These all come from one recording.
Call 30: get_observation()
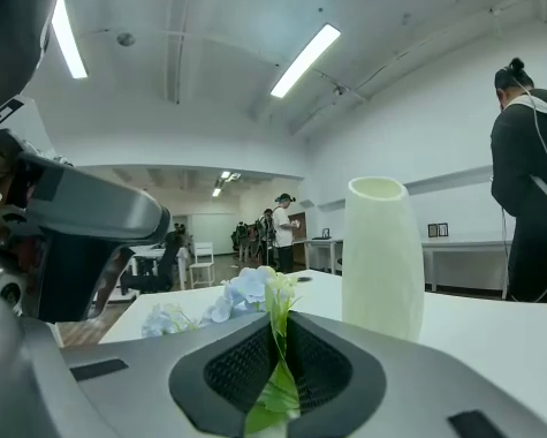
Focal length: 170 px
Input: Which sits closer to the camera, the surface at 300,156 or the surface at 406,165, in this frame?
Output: The surface at 406,165.
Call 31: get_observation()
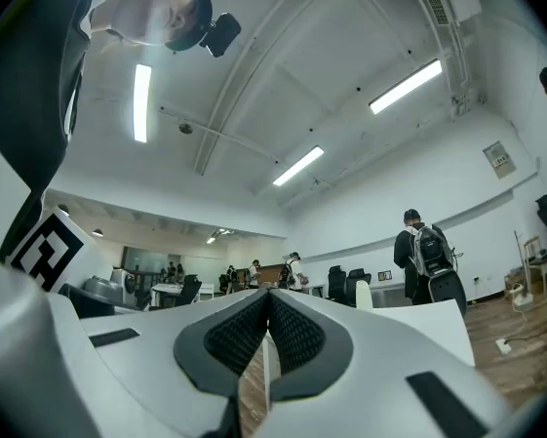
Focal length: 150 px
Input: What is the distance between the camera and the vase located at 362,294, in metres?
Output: About 0.56 meters.
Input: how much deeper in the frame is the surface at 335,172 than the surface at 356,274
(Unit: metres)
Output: About 0.71 meters.
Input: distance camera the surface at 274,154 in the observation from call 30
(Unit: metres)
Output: About 3.38 meters.
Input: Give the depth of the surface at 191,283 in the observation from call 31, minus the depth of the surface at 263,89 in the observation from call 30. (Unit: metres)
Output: -0.46 meters.
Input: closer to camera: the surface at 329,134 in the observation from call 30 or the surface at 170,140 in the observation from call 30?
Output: The surface at 170,140 in the observation from call 30.
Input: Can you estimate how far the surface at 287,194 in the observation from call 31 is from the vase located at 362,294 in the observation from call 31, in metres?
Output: About 3.79 meters.
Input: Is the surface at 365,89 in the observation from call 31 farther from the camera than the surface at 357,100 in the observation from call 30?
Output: No.
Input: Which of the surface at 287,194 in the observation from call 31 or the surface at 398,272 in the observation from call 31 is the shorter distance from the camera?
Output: The surface at 398,272 in the observation from call 31.
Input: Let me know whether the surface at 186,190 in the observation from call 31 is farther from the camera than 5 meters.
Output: No.
